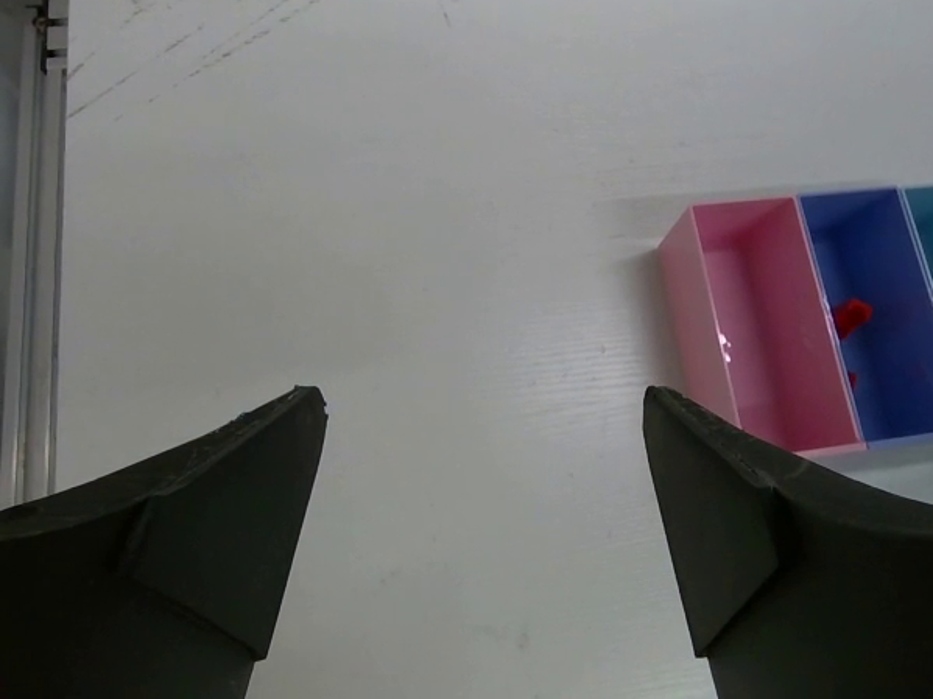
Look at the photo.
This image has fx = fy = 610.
Operator: Relative to the gripper, is the red lego near (851, 319) on the left?
1: No 2: Yes
Robot: 1
Operator: Checking alignment with the pink bin near (748, 326): does the arm go left or right?
1: left 2: right
Robot: 2
Operator: The pink bin near (748, 326) is how far from the camera?
1: 0.20 meters 2: 2.13 meters 3: 0.44 meters 4: 0.97 meters
Robot: 3
